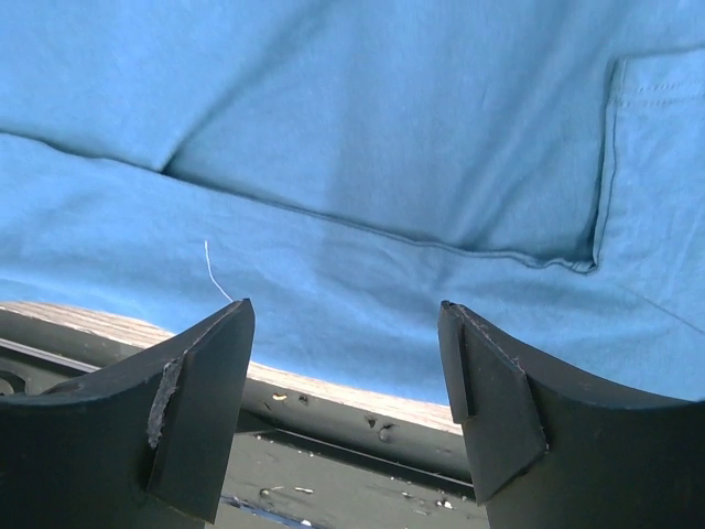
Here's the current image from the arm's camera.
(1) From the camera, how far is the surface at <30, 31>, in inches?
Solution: ~9.4 in
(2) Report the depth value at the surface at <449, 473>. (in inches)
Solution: ~10.5 in
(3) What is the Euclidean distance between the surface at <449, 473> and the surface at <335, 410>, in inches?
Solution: ~3.2 in
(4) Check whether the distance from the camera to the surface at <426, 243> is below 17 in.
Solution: Yes
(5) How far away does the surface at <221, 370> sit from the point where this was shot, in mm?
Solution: ~116 mm
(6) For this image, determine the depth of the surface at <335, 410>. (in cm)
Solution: ~27.0 cm
